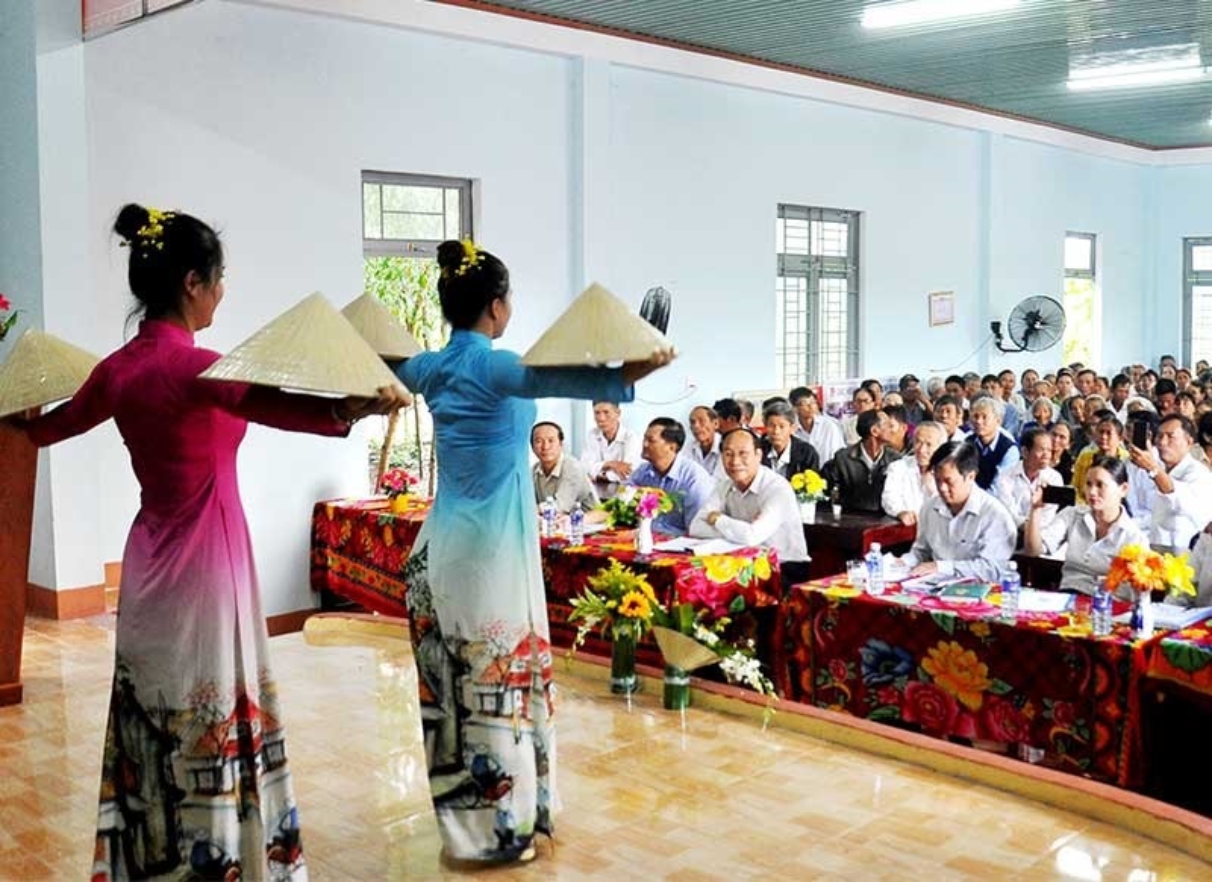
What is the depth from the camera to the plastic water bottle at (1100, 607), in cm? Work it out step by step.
Edge pixels: (1101, 579), (1101, 636)
True size across the line of sight ≈ 18.3 cm
Size in pixels = 636 - 579 = 57 px
Focal length ≈ 1310 px
Depth = focal length · true size / size in pixels = 1310 · 18.3 / 57 = 420.6 cm
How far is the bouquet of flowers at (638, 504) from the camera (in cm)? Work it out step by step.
Edge pixels: (607, 521), (672, 497)
True size across the line of sight ≈ 32.0 cm
Size in pixels = √((672 - 607)² + (521 - 497)²) = 69 px
Depth = focal length · true size / size in pixels = 1310 · 32.0 / 69 = 607.5 cm
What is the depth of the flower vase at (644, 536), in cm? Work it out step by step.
Edge pixels: (644, 517), (645, 555)
True size across the line of sight ≈ 16.0 cm
Size in pixels = √((645 - 644)² + (555 - 517)²) = 38 px
Depth = focal length · true size / size in pixels = 1310 · 16.0 / 38 = 551.6 cm
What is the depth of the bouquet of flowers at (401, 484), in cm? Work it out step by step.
Edge pixels: (380, 482), (418, 482)
True size across the line of sight ≈ 21.5 cm
Size in pixels = 418 - 380 = 38 px
Depth = focal length · true size / size in pixels = 1310 · 21.5 / 38 = 741.2 cm
